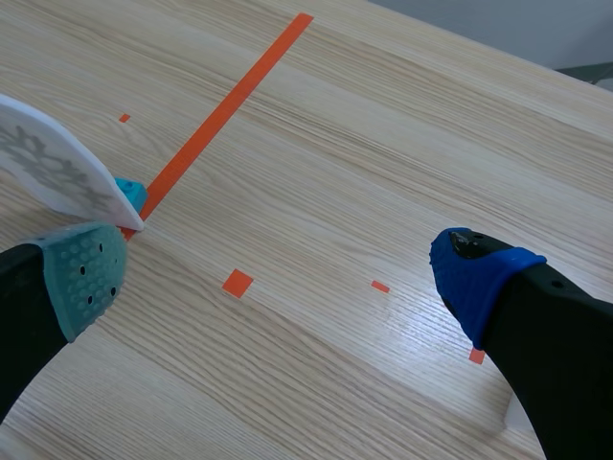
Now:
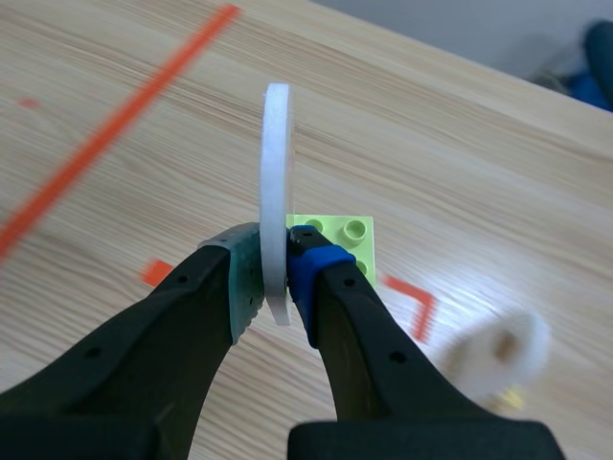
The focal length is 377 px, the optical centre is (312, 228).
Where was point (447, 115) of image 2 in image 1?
[576, 166]
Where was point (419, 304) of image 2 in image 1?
hidden
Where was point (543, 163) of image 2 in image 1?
out of view
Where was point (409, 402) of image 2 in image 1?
on the gripper
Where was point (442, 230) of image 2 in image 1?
hidden
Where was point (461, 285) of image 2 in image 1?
hidden
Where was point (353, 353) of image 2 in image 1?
on the gripper
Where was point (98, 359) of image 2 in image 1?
on the gripper
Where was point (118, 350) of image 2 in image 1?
on the gripper
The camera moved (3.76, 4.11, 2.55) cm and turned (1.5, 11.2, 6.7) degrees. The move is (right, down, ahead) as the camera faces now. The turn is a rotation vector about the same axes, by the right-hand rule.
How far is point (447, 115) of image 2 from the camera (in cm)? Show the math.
In image 1: (576, 166)
Lens distortion: small
With the camera's turn undone = (576, 166) rotated by (-1.5, -11.2, -6.7) degrees = (470, 159)
Disparity in y = 159 − 115 = 44 px
Pixels from centre = 159 − 228 = -69 px
Depth = (focal length × move down − pixels from centre × move ahead) ÷ disparity = (377 × 4.11 − (-69) × 2.55) ÷ 44 = (1549.47 − (-175.95)) ÷ 44 = 1725.42 ÷ 44 = 39.2 cm
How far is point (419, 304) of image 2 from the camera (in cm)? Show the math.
In image 1: hidden, so can't triangulate
Depth ≈ 29.6 cm
